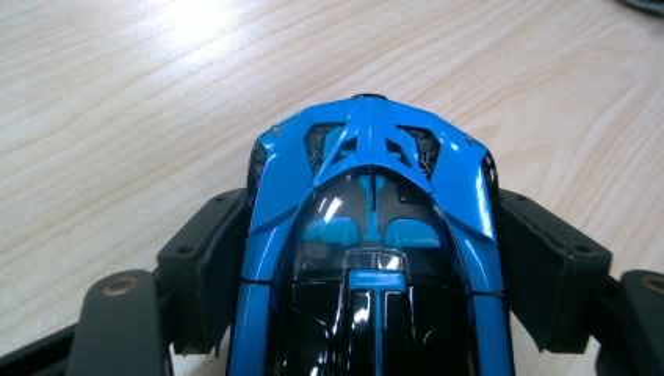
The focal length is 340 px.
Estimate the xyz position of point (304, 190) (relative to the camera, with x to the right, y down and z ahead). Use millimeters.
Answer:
(-6, 0, 79)

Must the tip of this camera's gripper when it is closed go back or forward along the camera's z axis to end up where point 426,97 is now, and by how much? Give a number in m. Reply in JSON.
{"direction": "forward", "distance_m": 0.034}

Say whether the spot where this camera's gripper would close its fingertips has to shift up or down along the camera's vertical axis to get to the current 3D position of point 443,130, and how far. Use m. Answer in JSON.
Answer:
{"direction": "up", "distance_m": 0.022}

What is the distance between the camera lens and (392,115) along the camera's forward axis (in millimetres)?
86

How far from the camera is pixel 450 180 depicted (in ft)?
0.262

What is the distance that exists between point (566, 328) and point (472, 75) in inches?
4.81

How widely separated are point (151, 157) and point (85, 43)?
0.219 ft

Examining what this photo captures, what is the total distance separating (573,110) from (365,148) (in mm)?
127

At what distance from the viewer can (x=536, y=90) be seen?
0.157 m

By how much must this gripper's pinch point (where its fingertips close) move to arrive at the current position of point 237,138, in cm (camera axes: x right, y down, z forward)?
(-4.5, -2.6, 1.5)

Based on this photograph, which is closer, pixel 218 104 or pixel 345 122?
pixel 345 122

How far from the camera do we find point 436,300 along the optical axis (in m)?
0.070

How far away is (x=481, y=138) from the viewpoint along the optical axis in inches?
5.51

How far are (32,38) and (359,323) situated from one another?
17.3 centimetres

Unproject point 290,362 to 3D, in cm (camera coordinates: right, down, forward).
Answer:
(-0.8, 3.5, 6.8)

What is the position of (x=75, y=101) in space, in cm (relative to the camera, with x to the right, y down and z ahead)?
(-9.7, -3.3, 12.8)

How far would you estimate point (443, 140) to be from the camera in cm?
8.4

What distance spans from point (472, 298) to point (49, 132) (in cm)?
14.7

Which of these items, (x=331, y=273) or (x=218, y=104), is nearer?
(x=331, y=273)

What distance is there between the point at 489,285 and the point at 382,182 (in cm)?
3.2

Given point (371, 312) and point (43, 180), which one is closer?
point (371, 312)

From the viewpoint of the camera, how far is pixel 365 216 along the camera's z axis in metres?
0.076

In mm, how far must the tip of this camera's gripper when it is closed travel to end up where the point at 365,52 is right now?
82

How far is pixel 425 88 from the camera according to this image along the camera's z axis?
15.0 centimetres

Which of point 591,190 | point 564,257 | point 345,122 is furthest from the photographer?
point 591,190

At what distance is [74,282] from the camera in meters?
0.100

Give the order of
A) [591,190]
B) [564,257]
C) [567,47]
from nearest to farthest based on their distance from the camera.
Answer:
[564,257] → [591,190] → [567,47]
